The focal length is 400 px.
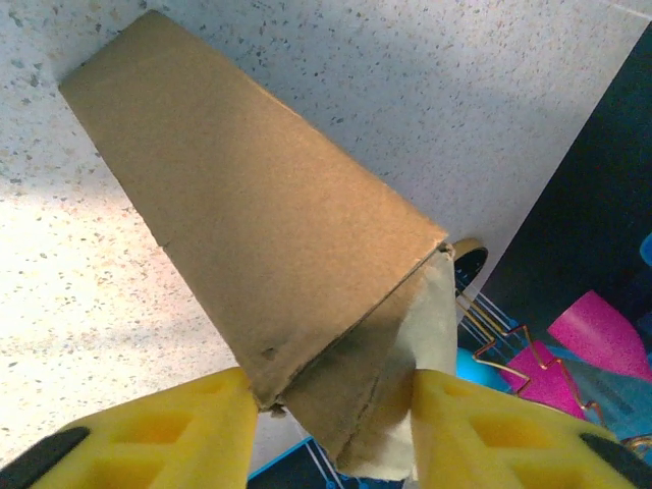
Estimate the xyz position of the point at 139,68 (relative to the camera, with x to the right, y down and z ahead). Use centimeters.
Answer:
(-6.8, -6.4, 14.3)

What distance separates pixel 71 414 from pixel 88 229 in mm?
187

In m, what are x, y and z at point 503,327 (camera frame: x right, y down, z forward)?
(0.346, 0.163, 0.767)

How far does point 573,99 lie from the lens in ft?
1.448

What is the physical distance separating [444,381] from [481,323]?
0.809 m

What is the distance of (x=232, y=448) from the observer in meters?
0.073

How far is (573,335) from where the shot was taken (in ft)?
1.717

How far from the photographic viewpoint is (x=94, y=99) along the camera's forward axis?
0.144 m

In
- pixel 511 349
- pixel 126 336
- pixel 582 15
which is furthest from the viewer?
pixel 511 349

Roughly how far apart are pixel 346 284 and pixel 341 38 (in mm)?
185

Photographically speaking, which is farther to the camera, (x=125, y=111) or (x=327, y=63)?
(x=327, y=63)

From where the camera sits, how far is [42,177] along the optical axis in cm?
18.0

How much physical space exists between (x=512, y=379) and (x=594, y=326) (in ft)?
0.459

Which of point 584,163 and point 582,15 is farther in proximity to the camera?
point 584,163

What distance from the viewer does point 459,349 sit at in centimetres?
62.0

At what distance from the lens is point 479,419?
2.71 inches

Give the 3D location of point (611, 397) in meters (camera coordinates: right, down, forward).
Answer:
(0.458, 0.246, 0.628)

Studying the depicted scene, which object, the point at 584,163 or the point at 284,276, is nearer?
the point at 284,276

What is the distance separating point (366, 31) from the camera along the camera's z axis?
22.7 cm

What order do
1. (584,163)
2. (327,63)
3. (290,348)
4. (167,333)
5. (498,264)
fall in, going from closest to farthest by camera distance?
(290,348)
(327,63)
(167,333)
(584,163)
(498,264)

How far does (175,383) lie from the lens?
0.367 metres

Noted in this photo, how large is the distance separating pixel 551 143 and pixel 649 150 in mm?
106

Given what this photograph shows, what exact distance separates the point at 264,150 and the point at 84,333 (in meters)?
0.227
